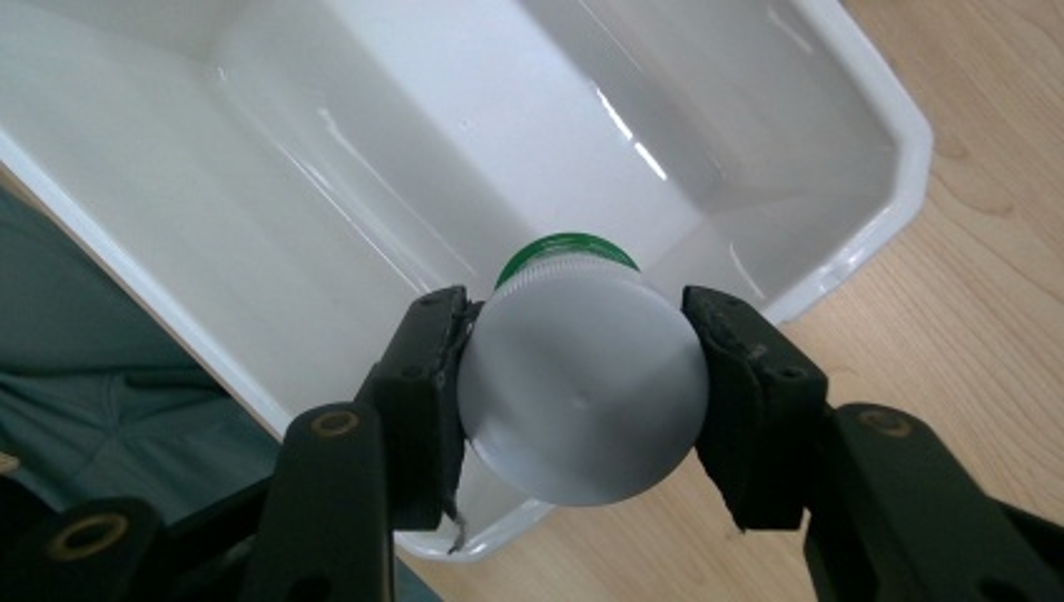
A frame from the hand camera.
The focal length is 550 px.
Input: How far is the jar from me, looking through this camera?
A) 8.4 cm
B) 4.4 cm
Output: A
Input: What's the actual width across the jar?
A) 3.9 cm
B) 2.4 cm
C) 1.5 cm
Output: A
